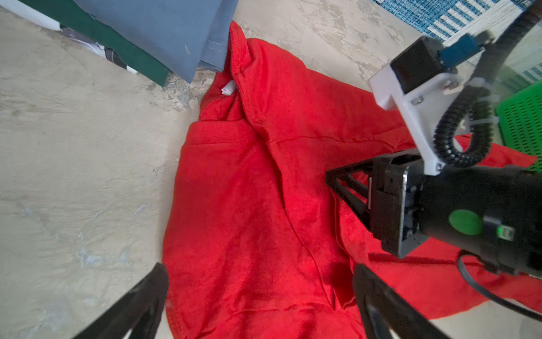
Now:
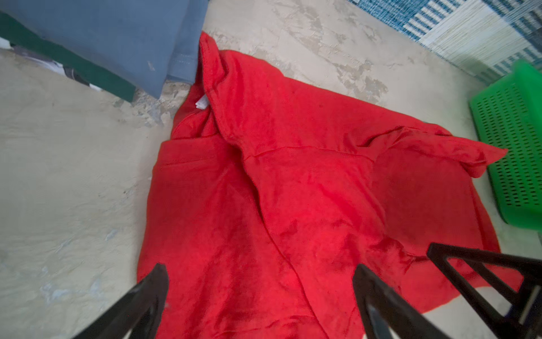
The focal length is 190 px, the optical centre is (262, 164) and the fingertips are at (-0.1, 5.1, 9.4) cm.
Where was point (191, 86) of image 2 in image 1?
[218, 74]
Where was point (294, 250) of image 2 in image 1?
[313, 238]
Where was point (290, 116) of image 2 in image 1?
[311, 106]
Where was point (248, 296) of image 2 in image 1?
[267, 277]
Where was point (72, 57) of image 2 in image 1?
[117, 39]
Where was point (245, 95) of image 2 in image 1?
[269, 83]
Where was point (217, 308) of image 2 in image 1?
[236, 287]
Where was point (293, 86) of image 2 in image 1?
[315, 78]
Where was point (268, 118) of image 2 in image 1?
[290, 107]
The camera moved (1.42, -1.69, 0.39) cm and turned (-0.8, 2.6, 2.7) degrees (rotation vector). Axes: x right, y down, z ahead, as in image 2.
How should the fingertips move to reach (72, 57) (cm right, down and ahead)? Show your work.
In image 1: (117, 39)
Lens distortion: small
Without the rotation = (117, 39) rotated by (0.8, -2.6, -2.7) degrees = (95, 38)
Parallax in x = 95 − 72 = 23 px
Pixels from centre = 95 − 262 = -167 px
Depth = (focal length × move right − pixels from centre × move ahead) ÷ parallax = (190 × 1.42 − (-167) × 0.39) ÷ 23 = (269.8 − (-65.13)) ÷ 23 = 334.93 ÷ 23 = 14.6 cm
Right of the camera ≈ -14.7 cm
Down from the camera ≈ -7.7 cm
From the fingertips = (right, down, depth) − fingertips = (-14.7, -7.7, 14.6) − (-0.1, 5.1, 9.4) = (-14.6, -12.8, 5.2) cm
Between the fingers? no
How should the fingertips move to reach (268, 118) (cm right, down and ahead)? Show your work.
In image 1: (290, 107)
Lens distortion: small, but non-square pixels can throw off triangulation
Depth ≈ 23.4 cm
Right of the camera ≈ 0.7 cm
Down from the camera ≈ -5.3 cm
From the fingertips = (right, down, depth) − fingertips = (0.7, -5.3, 23.4) − (-0.1, 5.1, 9.4) = (0.8, -10.4, 14.0) cm
Between the fingers? no
